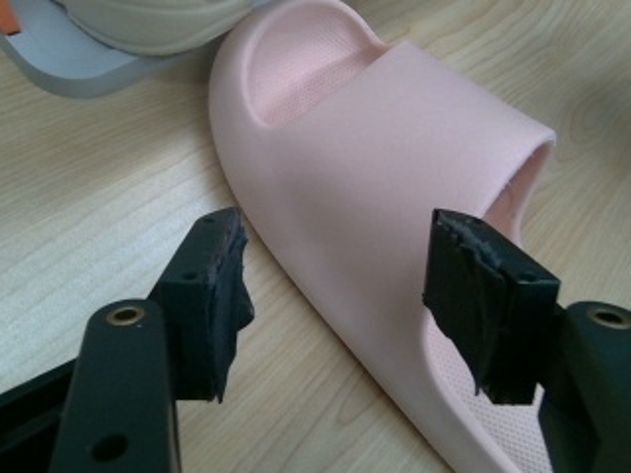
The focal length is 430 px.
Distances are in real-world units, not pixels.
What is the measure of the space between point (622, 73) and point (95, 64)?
1.359 ft

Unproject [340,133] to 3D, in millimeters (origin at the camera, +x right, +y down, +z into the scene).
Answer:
(9, -38, 159)

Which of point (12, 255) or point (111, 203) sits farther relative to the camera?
point (111, 203)

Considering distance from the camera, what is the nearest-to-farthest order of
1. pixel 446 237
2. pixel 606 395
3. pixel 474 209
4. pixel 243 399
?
1. pixel 606 395
2. pixel 446 237
3. pixel 474 209
4. pixel 243 399

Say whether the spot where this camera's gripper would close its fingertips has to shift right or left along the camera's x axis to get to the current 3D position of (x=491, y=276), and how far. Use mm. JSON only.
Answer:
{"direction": "right", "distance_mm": 28}

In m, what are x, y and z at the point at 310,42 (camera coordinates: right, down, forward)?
(-0.002, -0.090, 0.198)

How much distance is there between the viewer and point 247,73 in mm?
171

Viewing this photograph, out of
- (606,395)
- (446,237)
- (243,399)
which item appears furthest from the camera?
(243,399)

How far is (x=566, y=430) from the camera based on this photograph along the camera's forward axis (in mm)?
71

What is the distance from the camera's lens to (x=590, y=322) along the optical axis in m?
0.071

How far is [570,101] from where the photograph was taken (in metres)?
0.329

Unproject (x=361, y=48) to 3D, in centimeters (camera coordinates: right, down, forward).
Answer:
(2.3, -9.3, 21.1)

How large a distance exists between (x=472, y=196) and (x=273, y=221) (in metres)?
0.074

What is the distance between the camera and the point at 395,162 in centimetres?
15.1

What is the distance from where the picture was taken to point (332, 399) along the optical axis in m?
0.174

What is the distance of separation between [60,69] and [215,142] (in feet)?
0.222

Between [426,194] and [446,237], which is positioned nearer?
[446,237]

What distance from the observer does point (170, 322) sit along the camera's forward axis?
0.074 m

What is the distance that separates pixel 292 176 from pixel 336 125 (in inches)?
0.98

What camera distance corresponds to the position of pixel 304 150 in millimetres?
160

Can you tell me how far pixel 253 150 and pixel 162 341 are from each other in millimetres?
114

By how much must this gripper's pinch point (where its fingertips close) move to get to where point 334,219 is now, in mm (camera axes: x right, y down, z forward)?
(2, -8, 45)

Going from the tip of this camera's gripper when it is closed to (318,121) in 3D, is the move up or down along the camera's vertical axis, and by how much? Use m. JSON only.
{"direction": "up", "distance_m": 0.045}

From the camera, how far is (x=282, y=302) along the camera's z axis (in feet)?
0.593

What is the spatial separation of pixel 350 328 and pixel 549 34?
0.322 meters

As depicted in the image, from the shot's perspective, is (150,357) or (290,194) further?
(290,194)

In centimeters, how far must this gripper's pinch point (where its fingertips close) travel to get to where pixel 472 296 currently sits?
3.8
